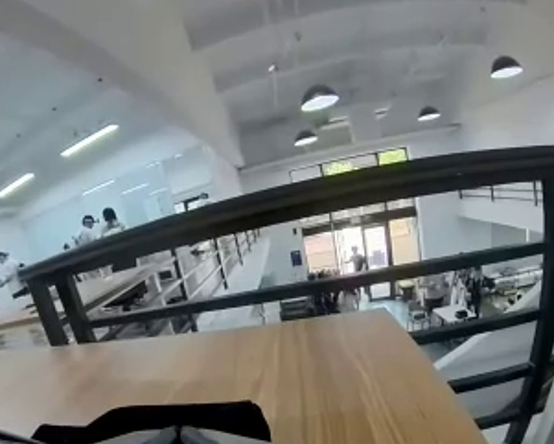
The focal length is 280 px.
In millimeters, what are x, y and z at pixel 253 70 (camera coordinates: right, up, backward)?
(-291, 2666, -4933)

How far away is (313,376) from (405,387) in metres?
0.117

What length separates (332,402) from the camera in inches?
11.47

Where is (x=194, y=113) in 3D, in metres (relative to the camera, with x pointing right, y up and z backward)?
(-0.873, 1.274, -3.130)

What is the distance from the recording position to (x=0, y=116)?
298.1 centimetres

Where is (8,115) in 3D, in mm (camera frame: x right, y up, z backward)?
(-3897, 2004, -3067)

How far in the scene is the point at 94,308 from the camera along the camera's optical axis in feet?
3.108

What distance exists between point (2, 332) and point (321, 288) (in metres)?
1.701

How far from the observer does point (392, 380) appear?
319 millimetres

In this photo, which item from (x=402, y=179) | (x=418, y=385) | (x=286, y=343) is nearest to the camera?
(x=418, y=385)

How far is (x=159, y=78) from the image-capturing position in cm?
224.2

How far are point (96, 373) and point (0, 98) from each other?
15.118 feet

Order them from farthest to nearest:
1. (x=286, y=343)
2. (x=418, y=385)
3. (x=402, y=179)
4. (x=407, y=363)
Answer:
(x=402, y=179) > (x=286, y=343) > (x=407, y=363) > (x=418, y=385)

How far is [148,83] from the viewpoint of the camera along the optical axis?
1.991 metres

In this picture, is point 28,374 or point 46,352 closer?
point 28,374

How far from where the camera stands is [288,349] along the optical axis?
0.432 metres

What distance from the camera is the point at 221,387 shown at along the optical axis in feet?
1.112

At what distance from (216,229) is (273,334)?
0.259m

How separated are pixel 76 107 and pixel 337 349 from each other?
5.339 m

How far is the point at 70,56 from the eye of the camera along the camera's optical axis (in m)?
1.254

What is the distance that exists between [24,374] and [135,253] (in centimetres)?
41.1

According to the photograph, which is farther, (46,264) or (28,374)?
(46,264)
